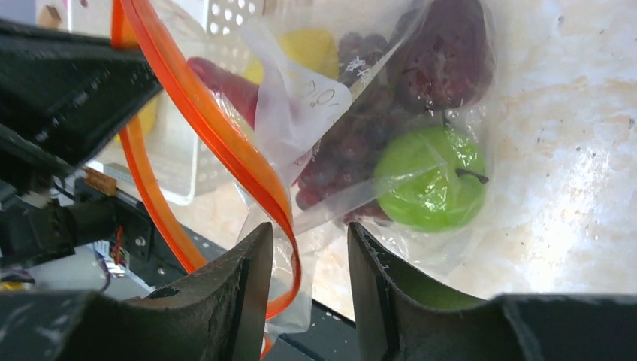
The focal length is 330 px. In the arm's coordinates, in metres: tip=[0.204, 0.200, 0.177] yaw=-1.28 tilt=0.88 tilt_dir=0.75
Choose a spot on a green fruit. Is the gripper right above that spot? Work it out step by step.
Green fruit: pixel (428, 177)
Going straight down, the gripper lands at: (384, 194)
Offset right in the image: about 0.032 m
Offset up in the image: about 0.015 m
Image right, in the arm's axes = (cos(yaw), sin(yaw)) = (cos(-1.28), sin(-1.28)) = (0.287, -0.958)
Image up, in the arm's axes = (-sin(yaw), cos(yaw)) = (0.958, 0.287)
Move = offset right * image right + offset up * image up = 0.032 * (0.287, -0.958) + 0.015 * (0.958, 0.287) = (0.024, -0.026) m
Target = tip + move = (0.204, 0.200) + (0.024, -0.026) = (0.228, 0.174) m
Distance to move = sqrt(0.024^2 + (-0.026)^2) = 0.035 m
Lined up (within 0.02 m)? 0.035 >= 0.02, so no
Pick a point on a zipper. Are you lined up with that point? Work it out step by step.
Zipper: pixel (210, 128)
Going straight down, the gripper lands at: (384, 194)
Offset right in the image: about -0.017 m
Offset up in the image: about 0.043 m
Image right, in the arm's axes = (cos(yaw), sin(yaw)) = (cos(-1.28), sin(-1.28)) = (0.287, -0.958)
Image up, in the arm's axes = (-sin(yaw), cos(yaw)) = (0.958, 0.287)
Move = offset right * image right + offset up * image up = -0.017 * (0.287, -0.958) + 0.043 * (0.958, 0.287) = (0.036, 0.029) m
Target = tip + move = (0.204, 0.200) + (0.036, 0.029) = (0.240, 0.229) m
Distance to move = sqrt(0.036^2 + 0.029^2) = 0.046 m
Lined up (within 0.02 m)? 0.046 >= 0.02, so no
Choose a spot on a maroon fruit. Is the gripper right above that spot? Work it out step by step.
Maroon fruit: pixel (443, 56)
Going straight down, the gripper lands at: (384, 194)
Offset right in the image: about 0.036 m
Offset up in the image: about 0.108 m
Image right, in the arm's axes = (cos(yaw), sin(yaw)) = (cos(-1.28), sin(-1.28)) = (0.287, -0.958)
Image up, in the arm's axes = (-sin(yaw), cos(yaw)) = (0.958, 0.287)
Move = offset right * image right + offset up * image up = 0.036 * (0.287, -0.958) + 0.108 * (0.958, 0.287) = (0.114, -0.003) m
Target = tip + move = (0.204, 0.200) + (0.114, -0.003) = (0.318, 0.197) m
Distance to move = sqrt(0.114^2 + (-0.003)^2) = 0.114 m
Lined up (within 0.02 m)? 0.114 >= 0.02, so no
